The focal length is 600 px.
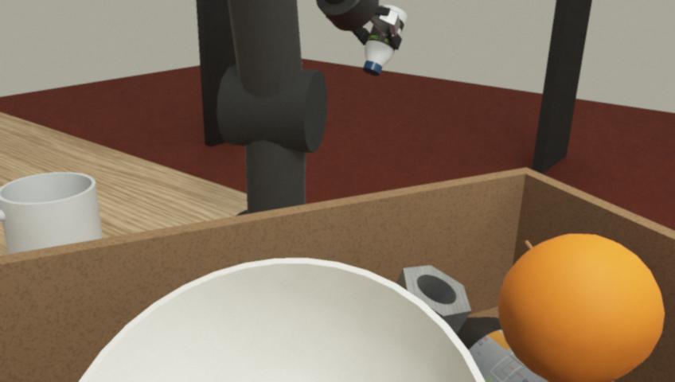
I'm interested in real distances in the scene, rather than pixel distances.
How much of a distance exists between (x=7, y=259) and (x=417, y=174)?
8.849 ft

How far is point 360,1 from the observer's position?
854 millimetres

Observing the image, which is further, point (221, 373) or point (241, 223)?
point (241, 223)

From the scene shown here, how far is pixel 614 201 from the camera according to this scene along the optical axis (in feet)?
8.780

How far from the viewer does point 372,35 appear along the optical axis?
0.991 m

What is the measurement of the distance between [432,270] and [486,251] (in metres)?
0.136

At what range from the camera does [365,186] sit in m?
2.788

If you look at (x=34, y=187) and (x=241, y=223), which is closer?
(x=241, y=223)

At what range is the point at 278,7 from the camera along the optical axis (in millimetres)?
466

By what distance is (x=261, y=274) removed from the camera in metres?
0.285

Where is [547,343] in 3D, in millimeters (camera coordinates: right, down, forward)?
(100, 73, 288)

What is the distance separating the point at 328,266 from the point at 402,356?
0.053m

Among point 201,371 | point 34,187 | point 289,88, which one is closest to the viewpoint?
point 201,371

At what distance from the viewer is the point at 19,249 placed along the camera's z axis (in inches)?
20.19

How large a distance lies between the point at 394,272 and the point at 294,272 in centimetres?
17.1

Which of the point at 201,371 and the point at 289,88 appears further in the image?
the point at 289,88

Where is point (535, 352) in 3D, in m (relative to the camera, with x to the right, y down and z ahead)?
(0.097, 0.079, 0.296)

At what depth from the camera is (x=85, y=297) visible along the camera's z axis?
344 mm

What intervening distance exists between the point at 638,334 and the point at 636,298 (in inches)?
0.66

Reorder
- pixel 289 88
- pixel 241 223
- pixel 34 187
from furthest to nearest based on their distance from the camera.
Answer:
pixel 34 187 > pixel 289 88 > pixel 241 223

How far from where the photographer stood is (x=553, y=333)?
28.5cm

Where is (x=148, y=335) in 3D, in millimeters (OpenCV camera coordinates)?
(-84, 64, 270)

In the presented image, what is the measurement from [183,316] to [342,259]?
15.7 centimetres
